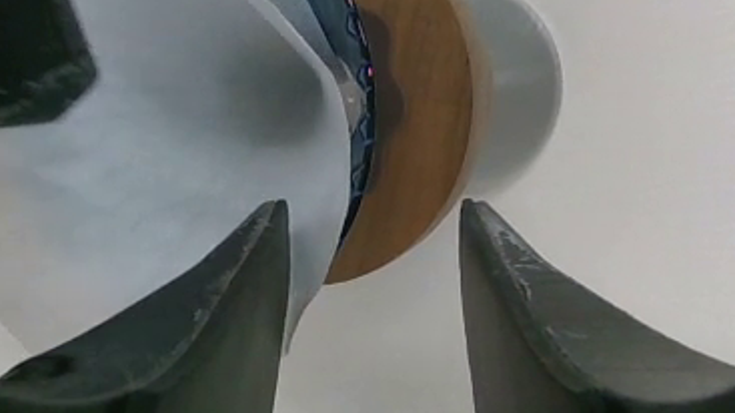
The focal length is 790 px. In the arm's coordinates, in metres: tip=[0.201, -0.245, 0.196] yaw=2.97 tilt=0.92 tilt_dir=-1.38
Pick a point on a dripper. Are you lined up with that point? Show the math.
Dripper: at (417, 97)
Going straight down, the gripper lands at: (445, 191)
Gap right in the image: about -0.008 m
Gap up in the image: about 0.022 m
Image right, in the arm's axes = (cos(yaw), sin(yaw)) = (cos(2.97), sin(2.97)) = (-0.985, 0.171)
Image up, in the arm's axes = (-sin(yaw), cos(yaw)) = (-0.171, -0.985)
Move = gap right * image right + gap up * image up = -0.008 * (-0.985, 0.171) + 0.022 * (-0.171, -0.985) = (0.004, -0.023) m
New position = tip + move = (0.201, -0.245) + (0.004, -0.023) = (0.205, -0.268) m
Length of the move = sqrt(0.004^2 + (-0.023)^2) = 0.023 m
Lined up (within 0.02 m)? 0.023 >= 0.02, so no
